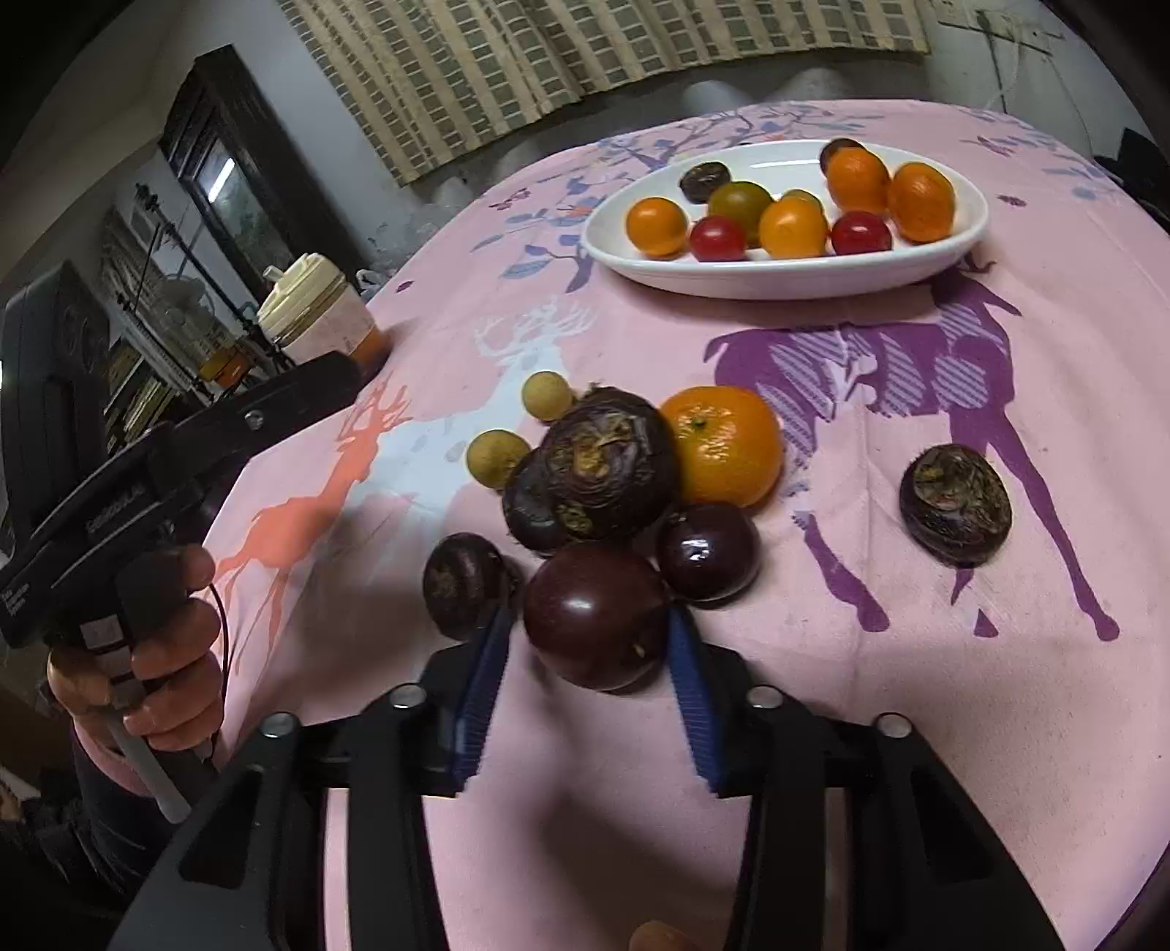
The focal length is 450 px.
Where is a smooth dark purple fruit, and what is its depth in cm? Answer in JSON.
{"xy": [708, 546], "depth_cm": 11.3}
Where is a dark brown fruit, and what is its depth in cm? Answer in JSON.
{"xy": [594, 602], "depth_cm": 10.4}
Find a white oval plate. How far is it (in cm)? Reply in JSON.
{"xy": [782, 166], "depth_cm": 25.8}
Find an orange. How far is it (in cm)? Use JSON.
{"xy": [729, 440], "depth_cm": 12.0}
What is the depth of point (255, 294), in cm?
136.8
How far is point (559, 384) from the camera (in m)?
0.194
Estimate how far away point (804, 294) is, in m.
0.157
